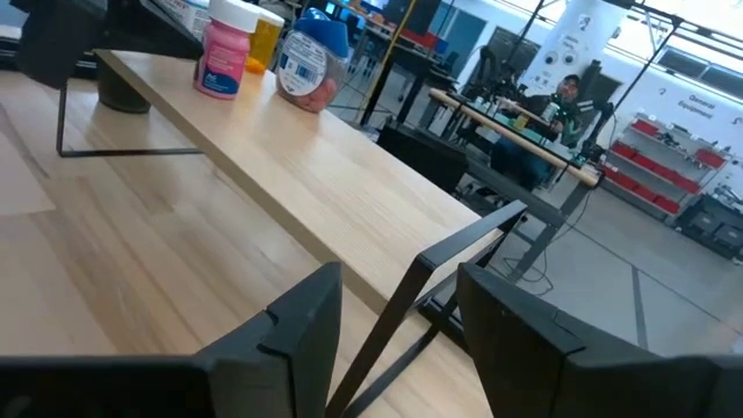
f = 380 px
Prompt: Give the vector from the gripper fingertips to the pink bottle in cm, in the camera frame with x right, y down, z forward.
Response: (-13.1, -16.1, 18.9)

